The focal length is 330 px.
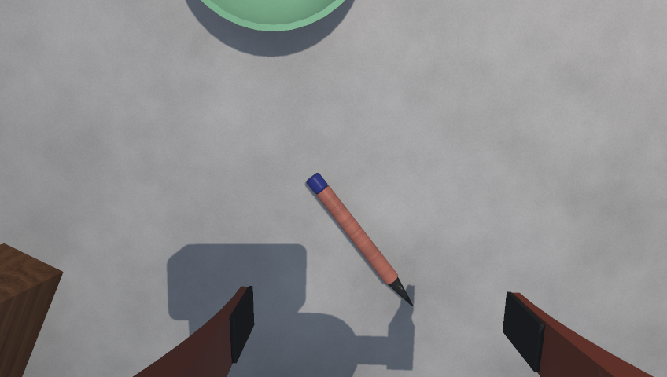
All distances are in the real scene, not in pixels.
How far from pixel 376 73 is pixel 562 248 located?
15.0 centimetres

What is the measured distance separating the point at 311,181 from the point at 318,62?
0.216 feet

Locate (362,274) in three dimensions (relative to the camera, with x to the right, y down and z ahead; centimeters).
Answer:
(1.8, 5.3, 20.2)

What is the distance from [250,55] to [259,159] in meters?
0.058

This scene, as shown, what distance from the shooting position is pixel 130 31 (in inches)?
7.20

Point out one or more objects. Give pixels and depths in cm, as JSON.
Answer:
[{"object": "pen", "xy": [356, 234], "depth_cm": 18.8}]

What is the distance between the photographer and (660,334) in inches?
7.94

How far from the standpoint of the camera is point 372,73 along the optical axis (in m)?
0.182

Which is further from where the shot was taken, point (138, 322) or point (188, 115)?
point (138, 322)

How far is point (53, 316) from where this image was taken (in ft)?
0.700

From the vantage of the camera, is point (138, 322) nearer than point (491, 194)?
No

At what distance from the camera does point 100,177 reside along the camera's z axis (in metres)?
0.197

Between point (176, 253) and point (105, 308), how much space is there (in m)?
0.062

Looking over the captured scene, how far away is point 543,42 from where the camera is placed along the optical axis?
17.7cm

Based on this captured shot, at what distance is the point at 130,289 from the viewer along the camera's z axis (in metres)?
0.209

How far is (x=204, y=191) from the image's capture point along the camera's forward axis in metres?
0.196

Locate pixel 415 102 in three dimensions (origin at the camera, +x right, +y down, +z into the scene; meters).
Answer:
(0.046, -0.048, 0.184)
